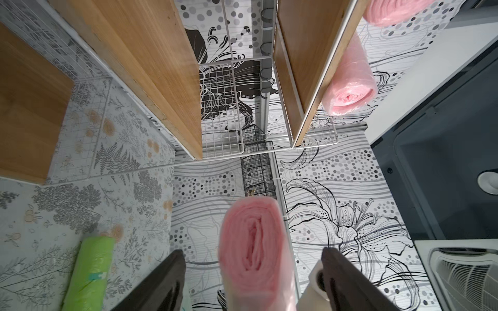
The end effector points straight at the pink roll near (351,90) after shifting 10 cm to the right and 7 cm up.
Lining my fingers up with the green roll near (83,298) takes a sideways move of 27 cm to the left.
Seen from the hand camera, aiming at the green roll near (83,298) calls for a shift down.
